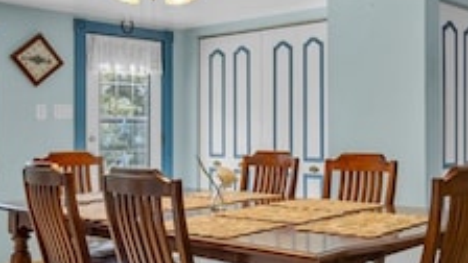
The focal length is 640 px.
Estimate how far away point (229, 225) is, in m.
2.413
